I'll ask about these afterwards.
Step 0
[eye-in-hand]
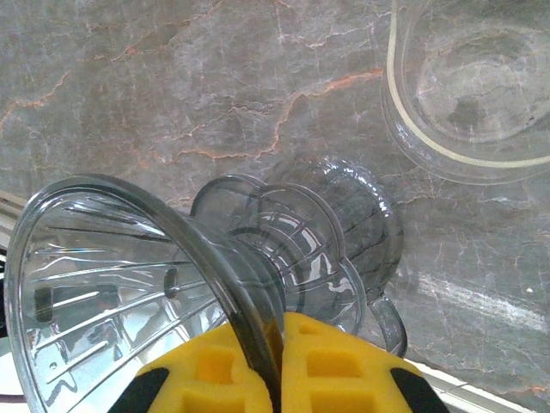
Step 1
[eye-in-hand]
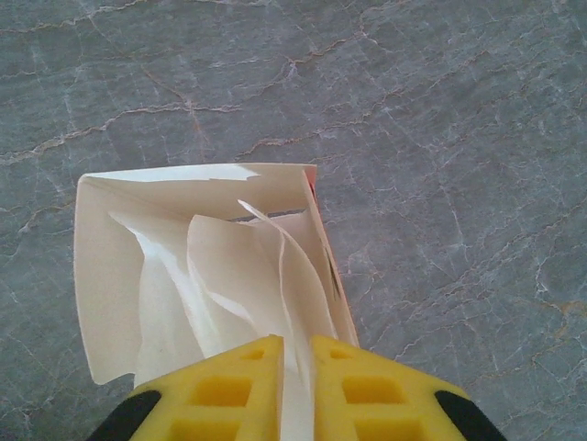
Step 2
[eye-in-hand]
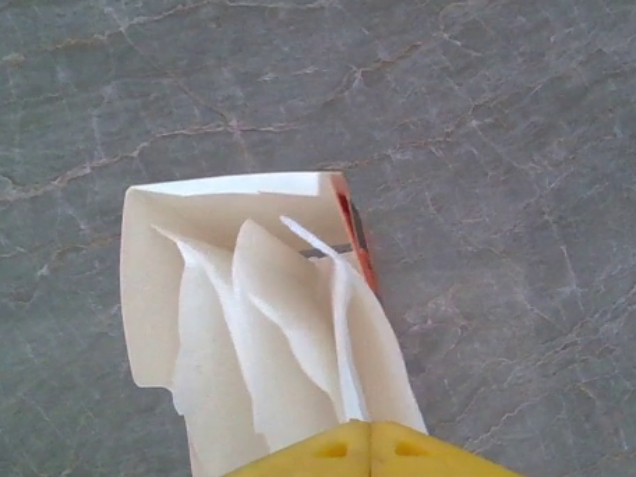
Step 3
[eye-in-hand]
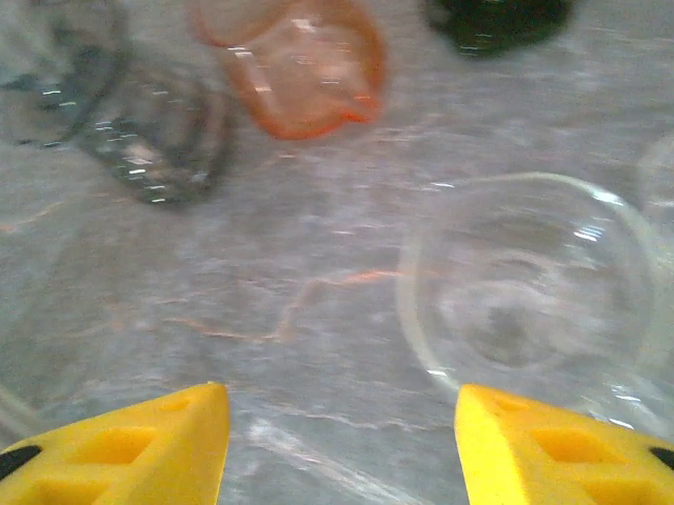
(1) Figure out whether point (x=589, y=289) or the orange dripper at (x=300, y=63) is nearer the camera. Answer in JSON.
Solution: {"value": "point (x=589, y=289)"}
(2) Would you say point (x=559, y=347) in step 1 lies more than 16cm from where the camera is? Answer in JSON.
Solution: {"value": true}
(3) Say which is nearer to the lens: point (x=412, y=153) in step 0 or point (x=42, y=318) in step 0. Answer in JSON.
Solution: {"value": "point (x=42, y=318) in step 0"}
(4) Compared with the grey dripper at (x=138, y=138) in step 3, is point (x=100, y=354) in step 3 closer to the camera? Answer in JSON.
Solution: {"value": false}
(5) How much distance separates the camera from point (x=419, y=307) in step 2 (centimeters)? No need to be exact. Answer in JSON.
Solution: {"value_cm": 26}
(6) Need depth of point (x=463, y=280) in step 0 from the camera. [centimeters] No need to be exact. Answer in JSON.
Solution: {"value_cm": 21}
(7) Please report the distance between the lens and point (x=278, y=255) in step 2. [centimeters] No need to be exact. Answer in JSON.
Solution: {"value_cm": 14}
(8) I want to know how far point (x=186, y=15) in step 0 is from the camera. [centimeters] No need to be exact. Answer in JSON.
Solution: {"value_cm": 27}
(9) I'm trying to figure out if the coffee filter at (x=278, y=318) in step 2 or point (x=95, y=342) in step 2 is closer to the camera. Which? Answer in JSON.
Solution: {"value": "coffee filter at (x=278, y=318) in step 2"}
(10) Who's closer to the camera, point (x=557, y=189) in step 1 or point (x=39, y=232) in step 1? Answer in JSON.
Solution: {"value": "point (x=39, y=232) in step 1"}
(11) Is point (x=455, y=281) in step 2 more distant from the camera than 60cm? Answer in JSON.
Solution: {"value": false}
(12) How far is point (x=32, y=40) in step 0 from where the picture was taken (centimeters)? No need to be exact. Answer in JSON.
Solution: {"value_cm": 36}
